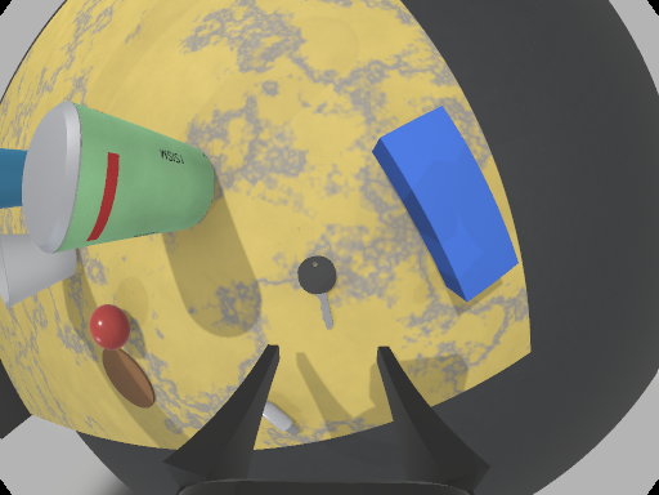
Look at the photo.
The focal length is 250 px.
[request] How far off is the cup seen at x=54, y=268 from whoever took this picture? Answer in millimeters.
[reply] 149
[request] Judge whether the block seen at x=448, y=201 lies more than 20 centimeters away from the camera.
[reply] nope
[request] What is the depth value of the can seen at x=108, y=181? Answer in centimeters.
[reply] 6.9
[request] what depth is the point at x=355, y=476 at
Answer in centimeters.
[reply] 120.2
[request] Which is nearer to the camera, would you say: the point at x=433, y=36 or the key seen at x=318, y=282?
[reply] key seen at x=318, y=282
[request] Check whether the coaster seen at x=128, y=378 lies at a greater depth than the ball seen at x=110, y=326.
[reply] yep
